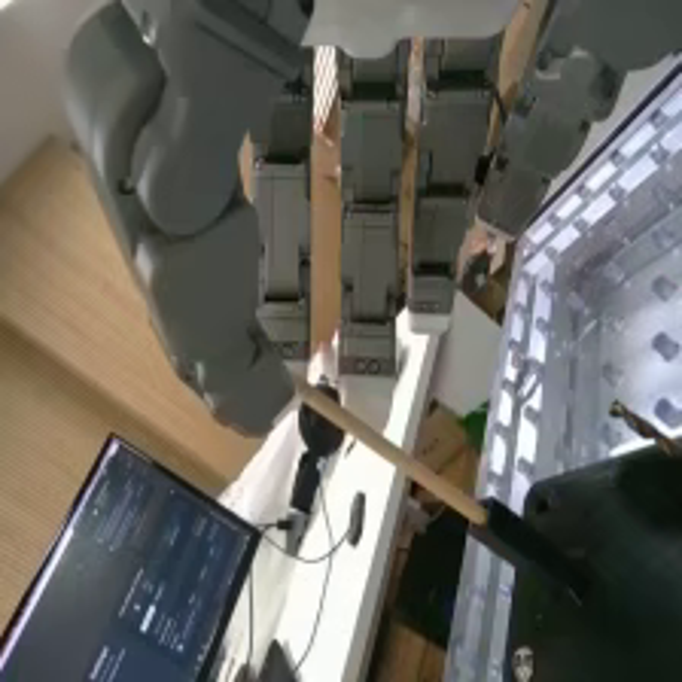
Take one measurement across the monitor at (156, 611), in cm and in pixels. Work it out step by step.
Real span ≈ 31.8 cm
Opposite edges: (50, 554), (219, 645)
Apparent span = √((219 - 50)² + (645 - 554)²) = 192 px
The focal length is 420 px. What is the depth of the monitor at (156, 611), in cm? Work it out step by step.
Depth = focal length × real span / apparent span = 420 × 31.8 / 192 = 69.6 cm
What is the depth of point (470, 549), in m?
0.233
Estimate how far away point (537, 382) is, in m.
0.245
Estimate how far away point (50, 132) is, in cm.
247.8
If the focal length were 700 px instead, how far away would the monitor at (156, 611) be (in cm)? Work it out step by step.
Depth = focal length × real span / apparent span = 700 × 31.8 / 192 = 115.9 cm
